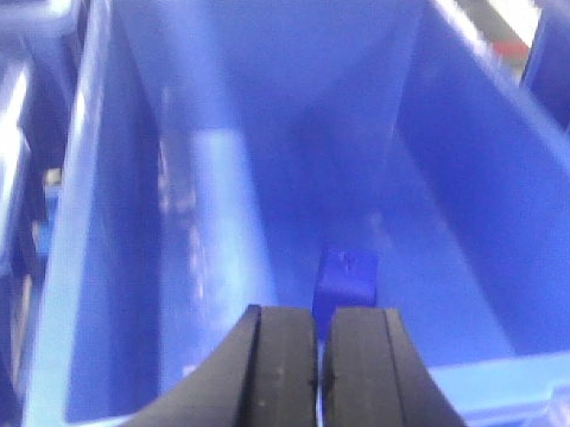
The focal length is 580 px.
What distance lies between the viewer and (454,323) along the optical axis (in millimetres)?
497

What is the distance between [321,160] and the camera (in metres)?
0.660

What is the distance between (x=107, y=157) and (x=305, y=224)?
0.741 ft

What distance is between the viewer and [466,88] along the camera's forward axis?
536 millimetres

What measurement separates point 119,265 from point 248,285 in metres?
0.140

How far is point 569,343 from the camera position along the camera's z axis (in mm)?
406

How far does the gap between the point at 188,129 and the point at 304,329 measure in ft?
1.895

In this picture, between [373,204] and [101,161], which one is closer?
[101,161]

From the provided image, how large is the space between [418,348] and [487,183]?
15.4cm

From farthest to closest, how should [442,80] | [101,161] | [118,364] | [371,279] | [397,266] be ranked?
[442,80]
[397,266]
[371,279]
[101,161]
[118,364]

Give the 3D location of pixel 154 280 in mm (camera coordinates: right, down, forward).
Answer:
(-113, 58, 515)

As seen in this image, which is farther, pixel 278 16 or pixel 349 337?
pixel 278 16

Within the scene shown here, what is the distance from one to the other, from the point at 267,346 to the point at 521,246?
396 mm

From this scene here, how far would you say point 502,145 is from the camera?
476mm

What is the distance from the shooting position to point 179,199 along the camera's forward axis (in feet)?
1.964

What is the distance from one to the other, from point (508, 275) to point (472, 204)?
0.083m

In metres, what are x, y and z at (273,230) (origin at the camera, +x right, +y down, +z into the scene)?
(-0.011, 0.017, 0.572)

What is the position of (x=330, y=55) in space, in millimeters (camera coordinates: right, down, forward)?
(50, -173, 641)

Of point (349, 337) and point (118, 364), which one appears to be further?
point (118, 364)

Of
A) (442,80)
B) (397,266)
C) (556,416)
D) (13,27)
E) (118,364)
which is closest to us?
(556,416)

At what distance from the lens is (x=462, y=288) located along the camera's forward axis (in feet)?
1.721

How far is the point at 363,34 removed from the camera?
63.3 cm

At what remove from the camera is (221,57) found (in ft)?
2.038
